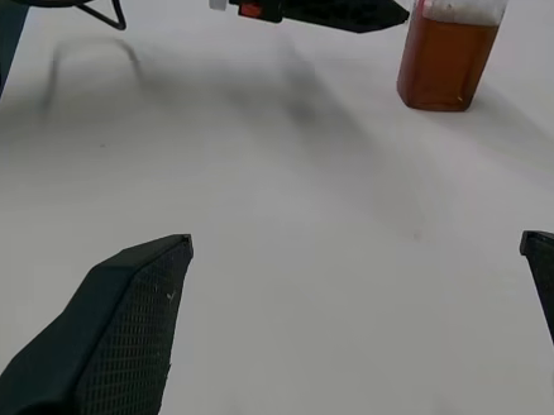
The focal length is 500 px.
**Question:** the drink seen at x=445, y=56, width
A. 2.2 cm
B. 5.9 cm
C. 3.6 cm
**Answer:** B

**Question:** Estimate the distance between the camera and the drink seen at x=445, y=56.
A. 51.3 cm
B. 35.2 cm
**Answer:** B

